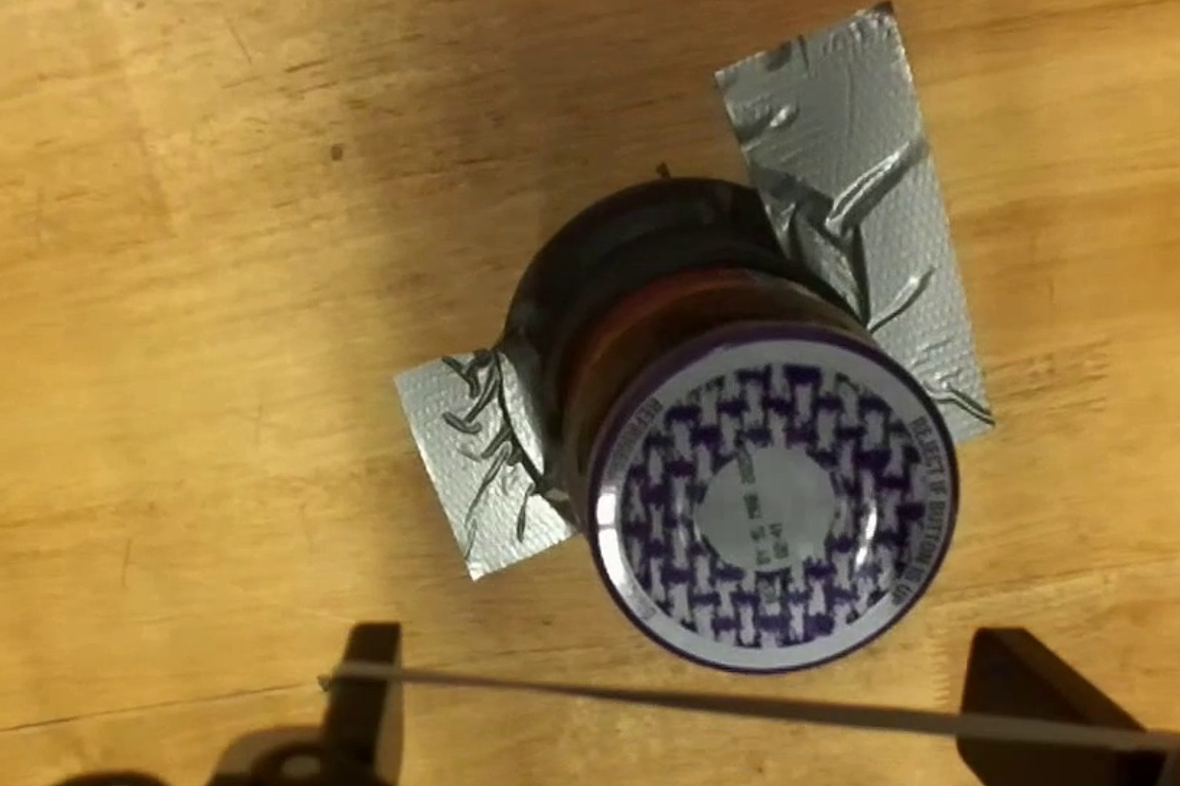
I'd like to know the width of the purple-and-white lid at (x=773, y=459). A rough figure will do. Don't use digits. -> Sixty-four millimetres.
